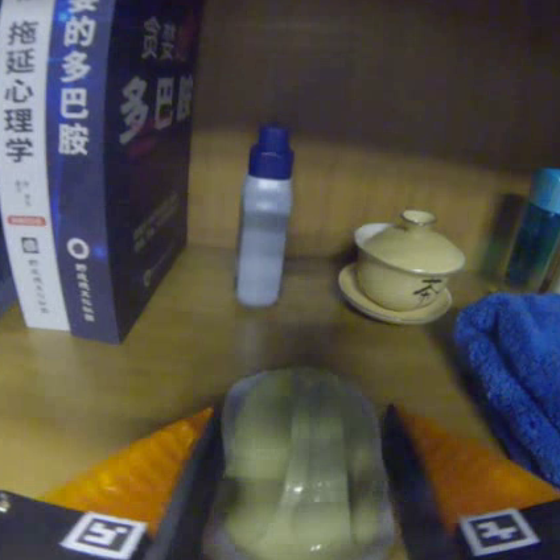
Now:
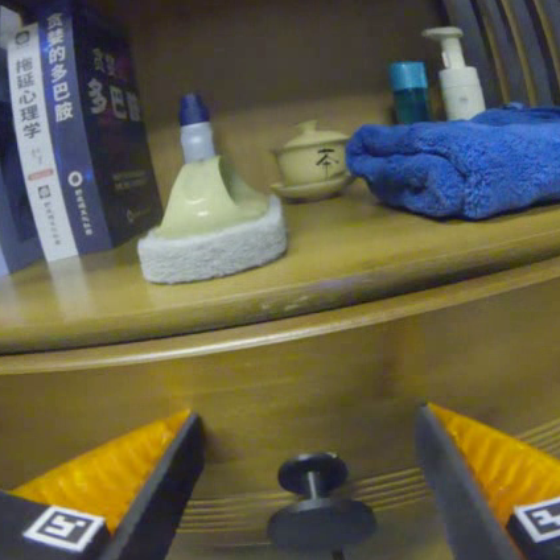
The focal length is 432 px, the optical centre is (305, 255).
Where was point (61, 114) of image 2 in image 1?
[69, 143]
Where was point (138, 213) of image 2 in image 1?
[158, 270]
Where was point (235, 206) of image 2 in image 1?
[343, 532]
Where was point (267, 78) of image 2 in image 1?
[380, 105]
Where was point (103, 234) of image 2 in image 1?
[109, 322]
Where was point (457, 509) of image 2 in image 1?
on the gripper
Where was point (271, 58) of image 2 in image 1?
[396, 79]
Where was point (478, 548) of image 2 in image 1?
on the gripper
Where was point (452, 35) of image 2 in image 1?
out of view
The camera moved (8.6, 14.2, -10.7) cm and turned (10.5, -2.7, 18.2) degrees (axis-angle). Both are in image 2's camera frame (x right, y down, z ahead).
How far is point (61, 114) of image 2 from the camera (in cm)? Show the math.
Match in image 1: (69, 143)
Lens distortion: too large to triangulate
Depth ≈ 29.6 cm
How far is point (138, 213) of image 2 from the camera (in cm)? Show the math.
Match in image 1: (158, 270)
Lens distortion: too large to triangulate
Depth ≈ 40.2 cm
